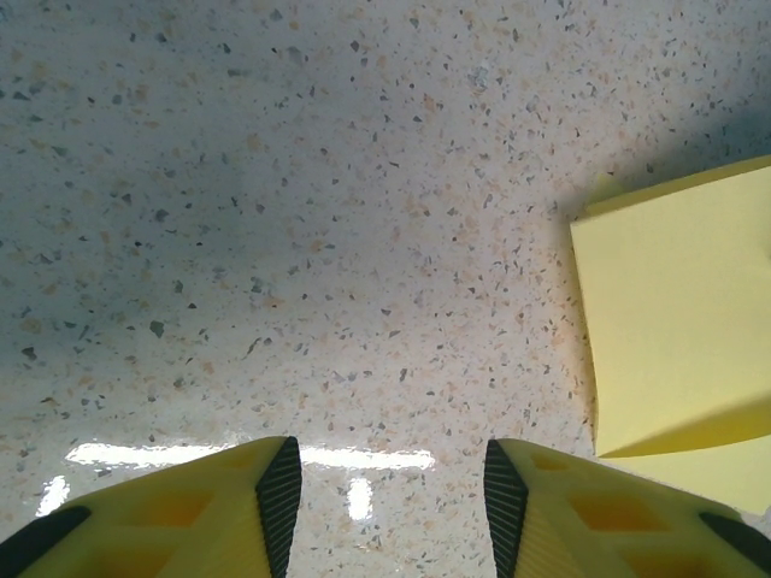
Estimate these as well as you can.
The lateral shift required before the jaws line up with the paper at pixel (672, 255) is 10.2 cm to the right.
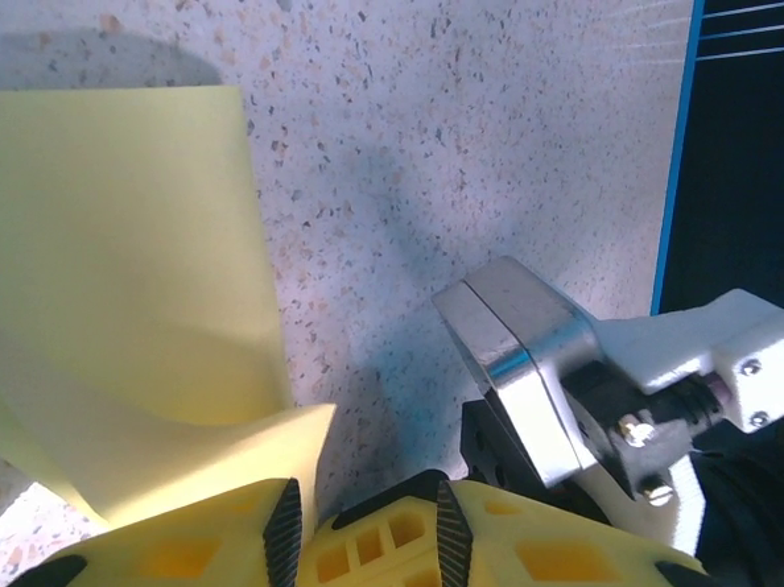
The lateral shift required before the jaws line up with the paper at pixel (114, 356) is 5.1 cm to the left.
